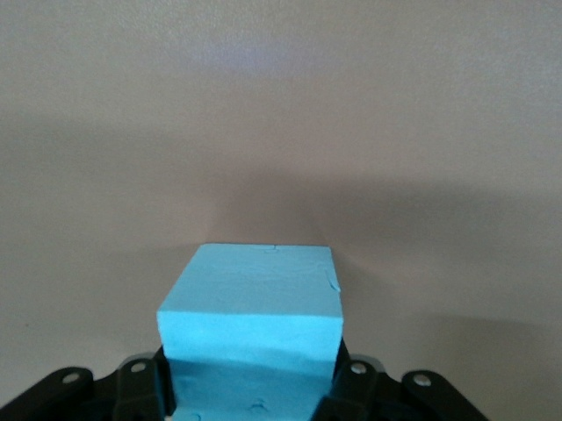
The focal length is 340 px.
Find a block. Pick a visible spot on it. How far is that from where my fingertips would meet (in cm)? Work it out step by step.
Where the fingertips would meet: pixel (260, 335), depth: about 16.4 cm
Block: pixel (250, 319), depth: about 11.0 cm
Forward = object depth - fingertip depth = 11.0 - 16.4 = -5.4 cm
Right of the fingertips: about 0.0 cm
Down from the fingertips: about -2.5 cm
Distance = sqrt(forward^2 + right^2 + down^2) = sqrt((-5.4)^2 + 0.0^2 + (-2.5)^2) = 6.0 cm
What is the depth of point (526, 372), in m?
0.179
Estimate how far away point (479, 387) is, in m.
0.183
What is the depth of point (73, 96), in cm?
14.8
